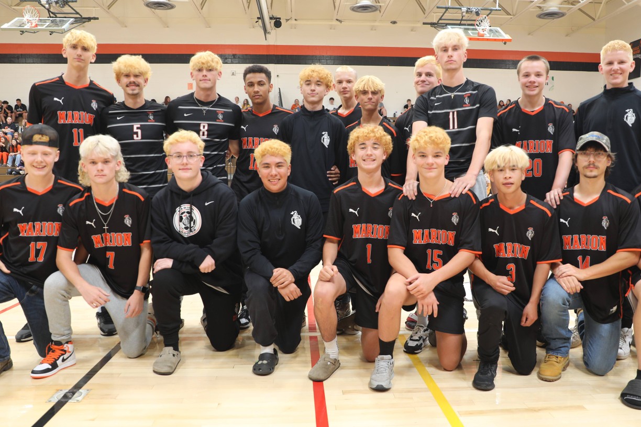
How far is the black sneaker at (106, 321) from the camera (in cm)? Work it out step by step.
Opposite edges: (100, 307), (112, 336)
True size across the line of sight ≈ 27.6 cm
Apparent size = sqrt((112 - 100)^2 + (336 - 307)^2) = 31 px
Focal length ≈ 450 px
Distance = focal length * true size / apparent size = 450 * 27.6 / 31 = 400.6 cm
